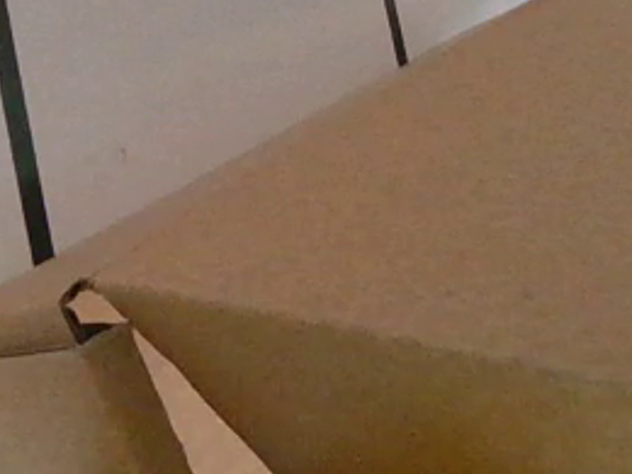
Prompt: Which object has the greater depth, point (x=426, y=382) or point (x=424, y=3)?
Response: Point (x=424, y=3)

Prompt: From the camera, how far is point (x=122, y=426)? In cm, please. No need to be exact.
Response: 8 cm

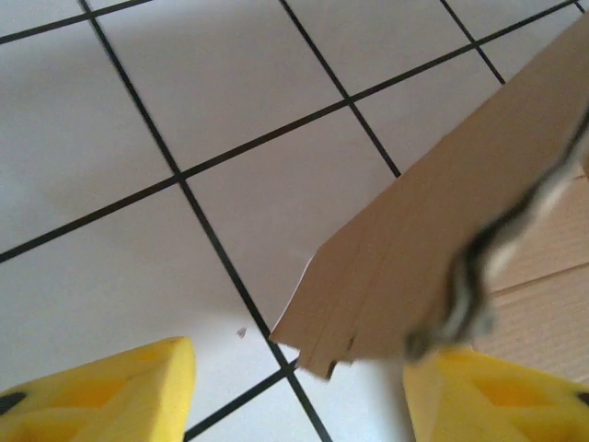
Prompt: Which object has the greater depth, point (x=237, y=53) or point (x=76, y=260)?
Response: Point (x=237, y=53)

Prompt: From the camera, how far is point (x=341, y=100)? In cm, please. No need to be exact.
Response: 20 cm

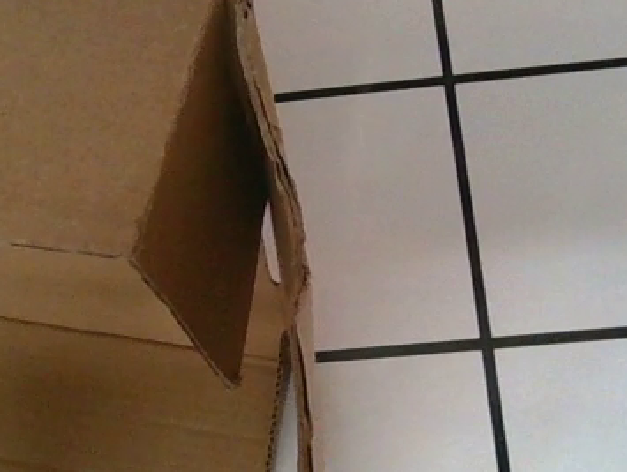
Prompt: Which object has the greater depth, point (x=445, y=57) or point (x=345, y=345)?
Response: Point (x=445, y=57)

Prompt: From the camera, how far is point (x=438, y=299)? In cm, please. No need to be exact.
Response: 24 cm

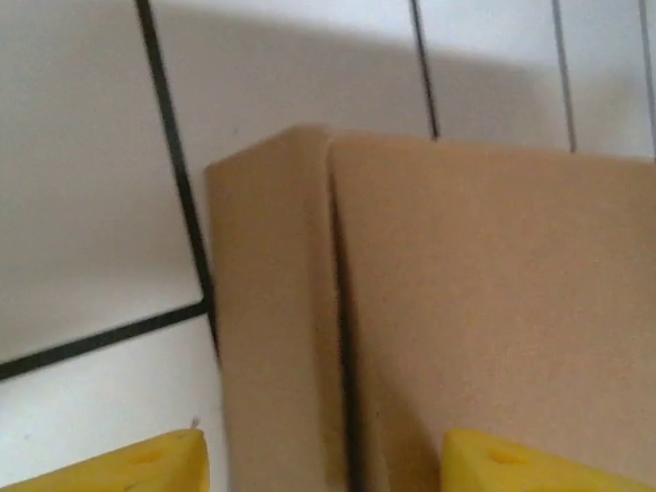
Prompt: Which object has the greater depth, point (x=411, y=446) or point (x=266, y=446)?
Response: Point (x=266, y=446)

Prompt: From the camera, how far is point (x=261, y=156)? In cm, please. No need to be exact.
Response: 11 cm

